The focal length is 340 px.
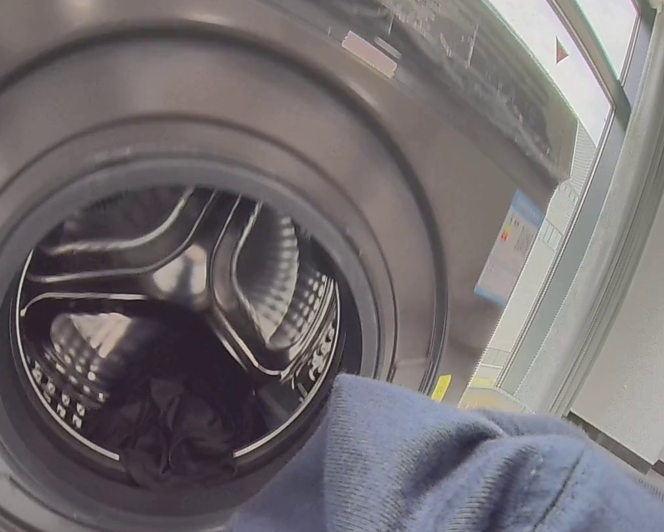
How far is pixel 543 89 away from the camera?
11.25 inches

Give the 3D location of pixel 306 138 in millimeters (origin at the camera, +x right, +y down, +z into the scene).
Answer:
(-18, -83, 224)

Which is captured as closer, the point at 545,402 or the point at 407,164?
the point at 407,164

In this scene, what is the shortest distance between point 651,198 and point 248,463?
96.55 inches

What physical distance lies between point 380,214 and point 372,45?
119 millimetres

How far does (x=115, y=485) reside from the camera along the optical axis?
255 mm

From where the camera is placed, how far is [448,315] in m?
0.31

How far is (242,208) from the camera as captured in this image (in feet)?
1.62

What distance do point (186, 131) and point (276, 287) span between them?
0.38 m

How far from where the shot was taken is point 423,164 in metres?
0.26

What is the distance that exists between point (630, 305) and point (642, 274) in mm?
227

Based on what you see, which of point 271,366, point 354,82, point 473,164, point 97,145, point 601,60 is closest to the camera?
point 97,145

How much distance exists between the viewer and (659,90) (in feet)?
4.38

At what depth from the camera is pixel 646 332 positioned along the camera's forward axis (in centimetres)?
155.7

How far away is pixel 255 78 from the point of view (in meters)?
0.20

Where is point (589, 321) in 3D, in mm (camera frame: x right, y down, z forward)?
(1370, 255, 1501)

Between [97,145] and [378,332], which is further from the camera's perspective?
[378,332]

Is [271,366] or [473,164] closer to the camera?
[473,164]

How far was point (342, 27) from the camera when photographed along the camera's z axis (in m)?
0.20

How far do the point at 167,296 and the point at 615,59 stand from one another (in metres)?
2.43

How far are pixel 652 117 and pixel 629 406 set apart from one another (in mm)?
1745

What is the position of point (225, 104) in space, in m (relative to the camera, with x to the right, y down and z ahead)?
(-0.065, -0.097, 0.199)

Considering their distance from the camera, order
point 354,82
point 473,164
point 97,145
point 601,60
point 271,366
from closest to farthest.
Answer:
1. point 97,145
2. point 354,82
3. point 473,164
4. point 271,366
5. point 601,60
